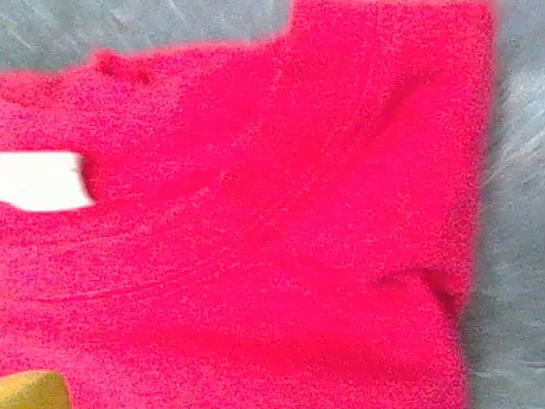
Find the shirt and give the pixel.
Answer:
(235, 266)

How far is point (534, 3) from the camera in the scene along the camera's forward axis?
0.15 meters

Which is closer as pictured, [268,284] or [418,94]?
[418,94]

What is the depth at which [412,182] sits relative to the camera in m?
0.15

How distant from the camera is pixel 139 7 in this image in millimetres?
219

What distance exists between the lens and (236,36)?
0.20m

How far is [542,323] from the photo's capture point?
15.4 centimetres

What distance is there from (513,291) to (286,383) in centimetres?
7.4

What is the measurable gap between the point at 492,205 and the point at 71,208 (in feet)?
0.45

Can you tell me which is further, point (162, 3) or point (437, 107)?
point (162, 3)

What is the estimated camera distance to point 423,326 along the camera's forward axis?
0.15 m

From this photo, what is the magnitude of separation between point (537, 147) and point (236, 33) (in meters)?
0.11

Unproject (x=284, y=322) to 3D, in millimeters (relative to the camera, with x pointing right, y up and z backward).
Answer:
(4, -37, -170)

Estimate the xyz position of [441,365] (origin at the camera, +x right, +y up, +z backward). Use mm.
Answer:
(48, -46, -151)

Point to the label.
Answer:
(39,179)

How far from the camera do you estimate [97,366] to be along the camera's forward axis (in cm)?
19.0

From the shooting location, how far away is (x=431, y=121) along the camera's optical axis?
14.8 cm

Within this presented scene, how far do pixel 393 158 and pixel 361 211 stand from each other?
0.058ft

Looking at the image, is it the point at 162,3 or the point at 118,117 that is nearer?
the point at 118,117
